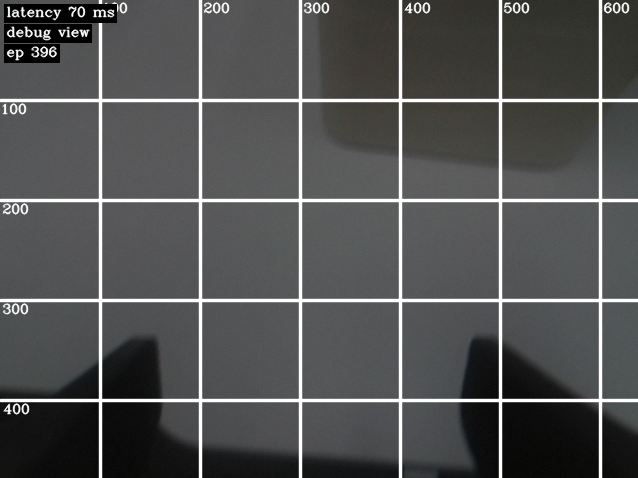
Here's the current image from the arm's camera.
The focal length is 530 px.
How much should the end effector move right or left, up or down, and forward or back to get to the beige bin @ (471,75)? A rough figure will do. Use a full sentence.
Relative to the gripper's fingertips, the beige bin @ (471,75) is positioned 0.11 m right, 0.05 m up and 0.27 m forward.
